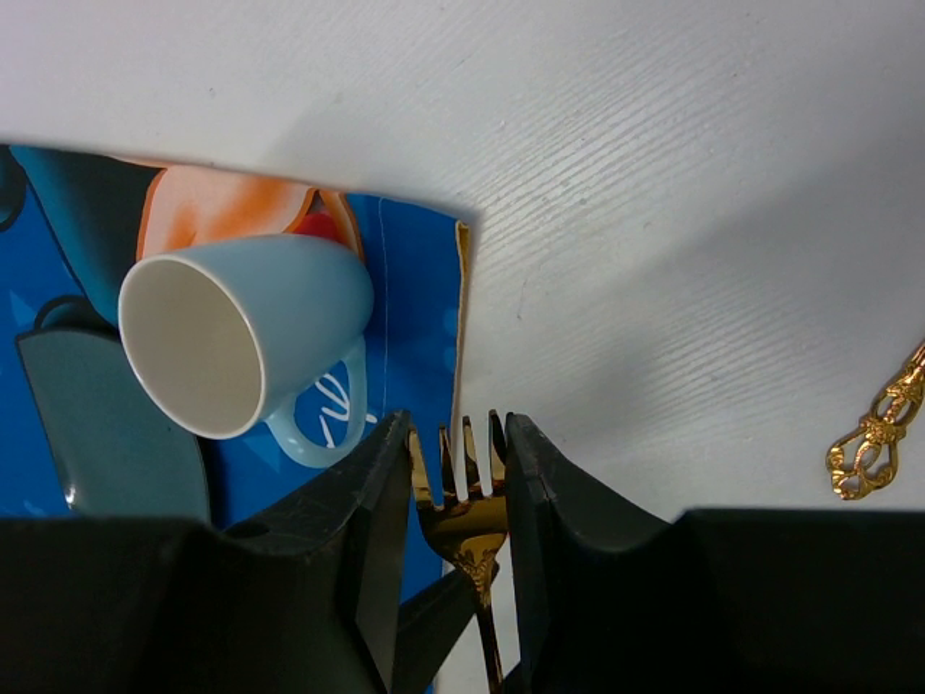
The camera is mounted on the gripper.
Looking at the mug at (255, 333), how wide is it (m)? Approximately 0.11 metres.
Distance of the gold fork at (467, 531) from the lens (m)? It's about 0.16 metres away.
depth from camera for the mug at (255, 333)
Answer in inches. I'd say 9 inches.
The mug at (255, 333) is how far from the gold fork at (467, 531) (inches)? Around 4 inches.
